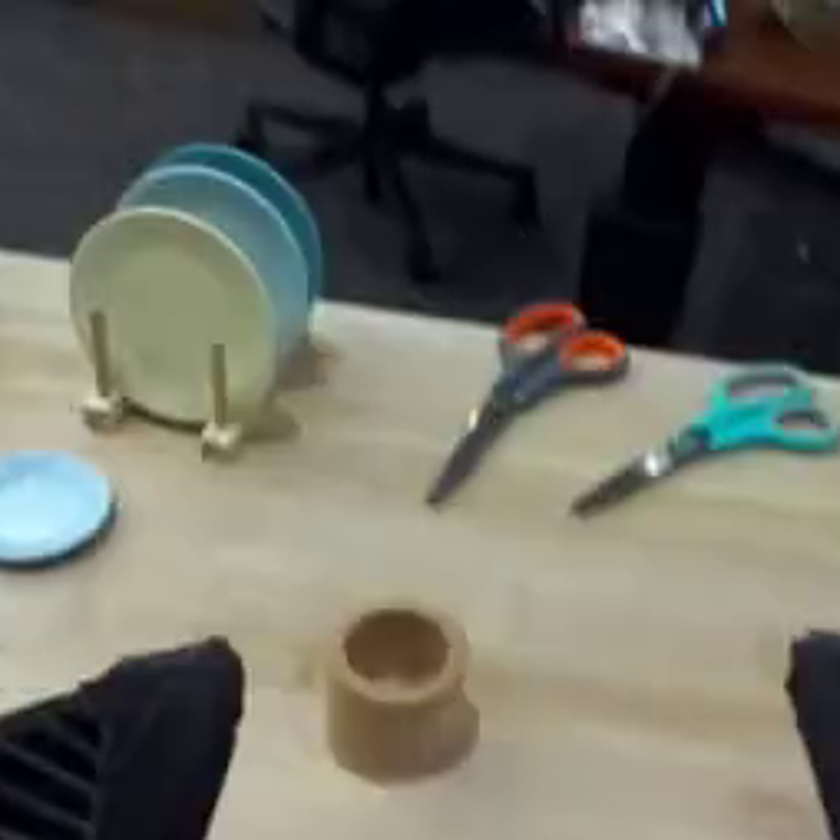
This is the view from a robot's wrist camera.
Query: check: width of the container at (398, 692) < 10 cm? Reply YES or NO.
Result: YES
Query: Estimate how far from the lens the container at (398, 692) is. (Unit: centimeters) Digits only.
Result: 48.9
